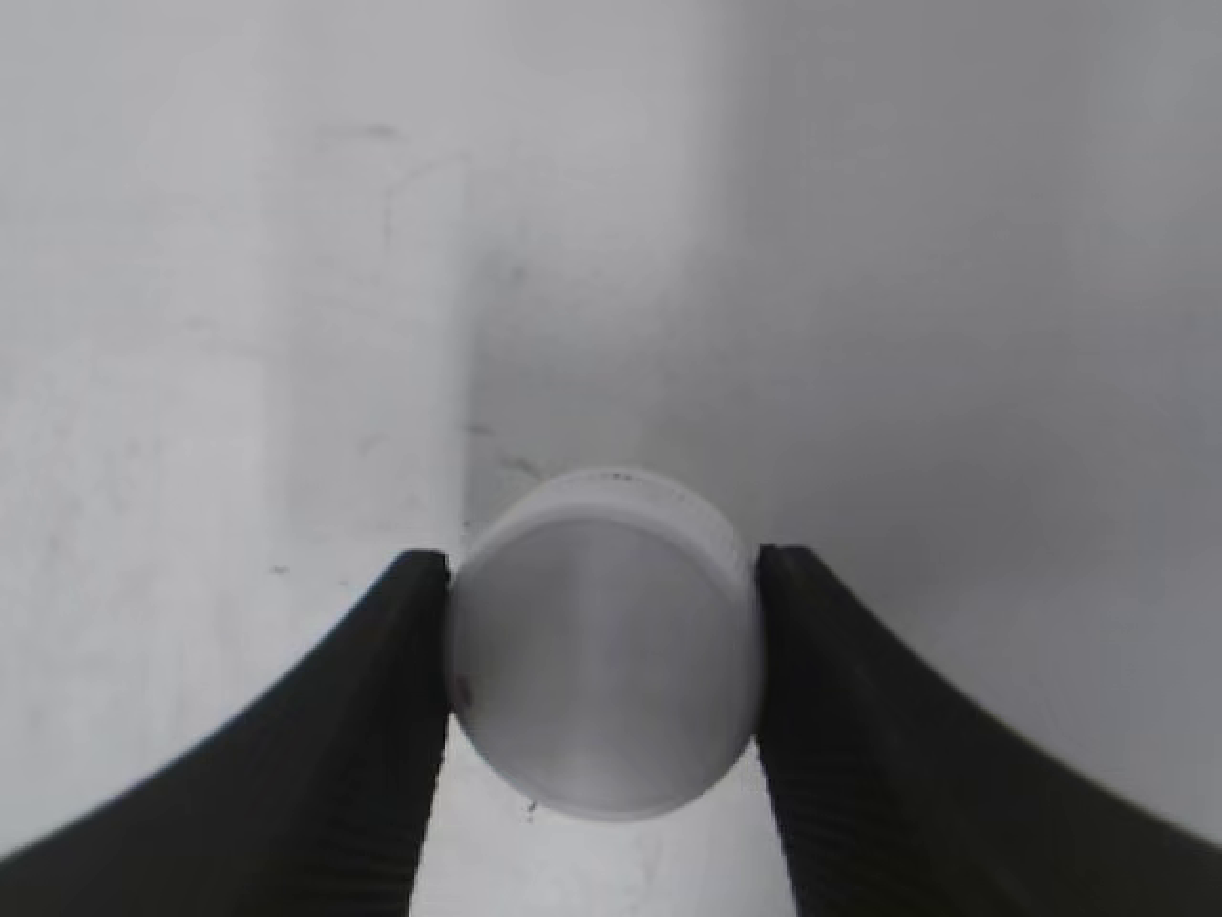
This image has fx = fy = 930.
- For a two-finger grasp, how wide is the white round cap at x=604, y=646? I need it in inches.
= 1.4
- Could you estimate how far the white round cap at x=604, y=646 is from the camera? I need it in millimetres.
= 107
